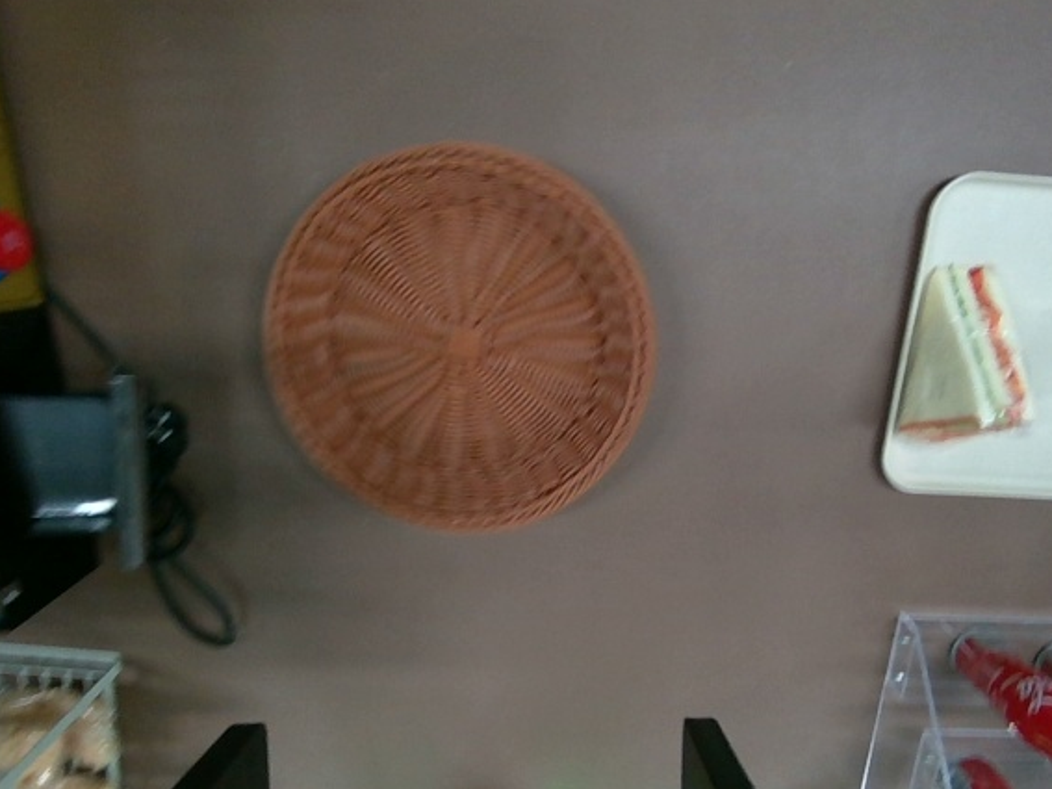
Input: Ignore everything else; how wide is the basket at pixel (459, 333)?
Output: 29.3 centimetres, roughly.
